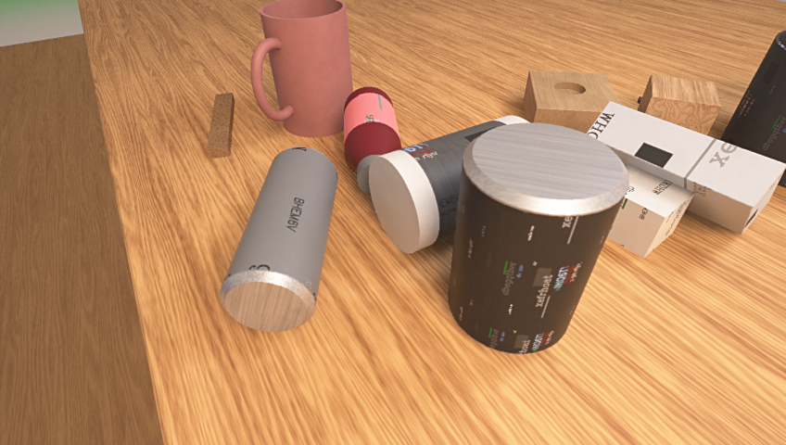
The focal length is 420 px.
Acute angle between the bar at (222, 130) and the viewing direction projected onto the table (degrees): 13°
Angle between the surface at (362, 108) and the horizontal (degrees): 15°
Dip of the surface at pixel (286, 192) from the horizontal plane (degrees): 4°
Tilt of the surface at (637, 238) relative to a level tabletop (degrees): 90°
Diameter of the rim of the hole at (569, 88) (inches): 1.2in
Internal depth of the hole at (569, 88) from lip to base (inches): 0.3in
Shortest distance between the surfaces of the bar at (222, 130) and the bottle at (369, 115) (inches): 4.5in
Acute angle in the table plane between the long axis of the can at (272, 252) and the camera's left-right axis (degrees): 90°
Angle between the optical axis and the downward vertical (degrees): 49°
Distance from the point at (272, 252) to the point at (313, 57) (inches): 8.8in
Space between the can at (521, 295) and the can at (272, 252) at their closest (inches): 3.1in
